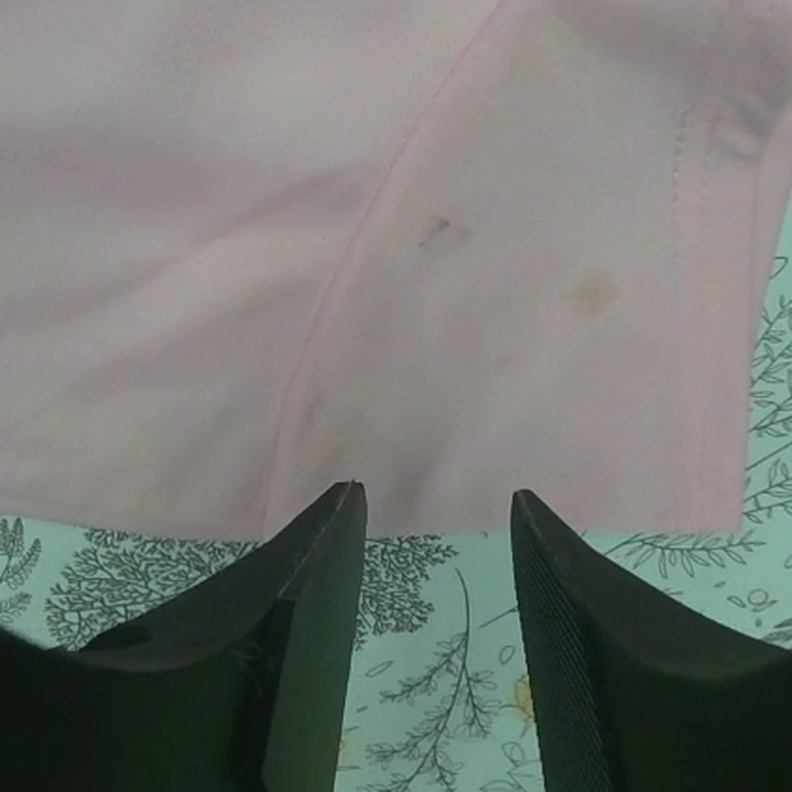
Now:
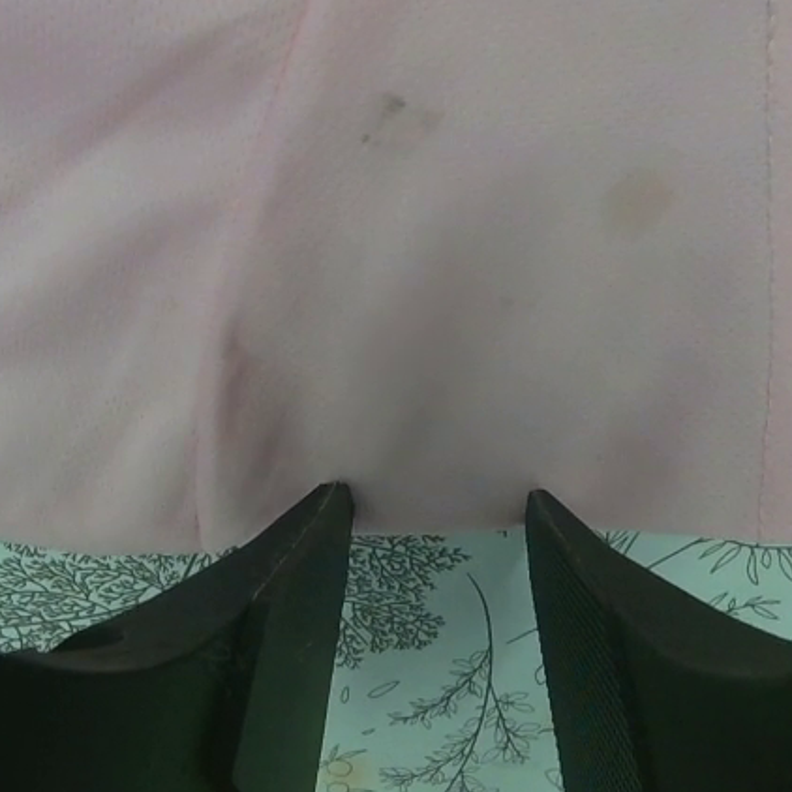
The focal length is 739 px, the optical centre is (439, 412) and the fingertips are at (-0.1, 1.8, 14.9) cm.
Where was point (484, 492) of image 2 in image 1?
[481, 499]
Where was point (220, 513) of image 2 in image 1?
[283, 507]
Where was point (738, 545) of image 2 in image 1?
[653, 546]
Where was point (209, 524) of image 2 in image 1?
[272, 516]
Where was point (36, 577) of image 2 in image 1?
[107, 565]
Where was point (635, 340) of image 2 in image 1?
[587, 390]
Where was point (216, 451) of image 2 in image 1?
[291, 457]
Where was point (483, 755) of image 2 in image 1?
[453, 730]
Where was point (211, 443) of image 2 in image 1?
[287, 451]
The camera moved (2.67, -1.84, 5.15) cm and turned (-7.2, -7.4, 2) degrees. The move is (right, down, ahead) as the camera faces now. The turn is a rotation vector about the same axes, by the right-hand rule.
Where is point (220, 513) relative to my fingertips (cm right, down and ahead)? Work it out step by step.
Match in image 1: (283, 507)
Lens distortion: small
With the camera's turn undone = (283, 507) rotated by (7.2, 7.4, -2) degrees = (383, 416)
Parallax in x = 383 - 220 = 163 px
Pixels from centre = 383 - 439 = -56 px
Depth = (focal length * move right - pixels from centre * move ahead) / parallax = (739 * 2.67 - (-56) * 5.15) / 163 = (1973.13 - (-288.4)) / 163 = 2261.53 / 163 = 13.9 cm
Right of the camera = (x - centre x) * depth / focal length = (220 - 439) * 13.9 / 739 = -4.1 cm
Down from the camera = (y - centre y) * depth / focal length = (513 - 412) * 13.9 / 739 = 1.9 cm
From the fingertips = (right, down, depth) - fingertips = (-4.1, 1.9, 13.9) - (-0.1, 1.8, 14.9) = (-4.0, 0.1, -1.0) cm
Between the fingers? maybe
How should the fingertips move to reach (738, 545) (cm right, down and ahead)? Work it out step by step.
Match in image 1: (653, 546)
Lens distortion: small
With the camera's turn undone = (653, 546) rotated by (7.2, 7.4, -2) degrees = (760, 446)
Parallax in y = 446 - 545 = -99 px
Pixels from centre = 446 - 412 = 34 px
Depth = (focal length * move down - pixels from centre * move ahead) / parallax = (739 * (-1.84) - 34 * 5.15) / (-99) = (-1359.76 - 175.1) / (-99) = -1534.86 / (-99) = 15.5 cm
Right of the camera = (x - centre x) * depth / focal length = (738 - 439) * 15.5 / 739 = 6.3 cm
Down from the camera = (y - centre y) * depth / focal length = (545 - 412) * 15.5 / 739 = 2.8 cm
From the fingertips = (right, down, depth) - fingertips = (6.3, 2.8, 15.5) - (-0.1, 1.8, 14.9) = (6.4, 1.0, 0.6) cm
Between the fingers? no
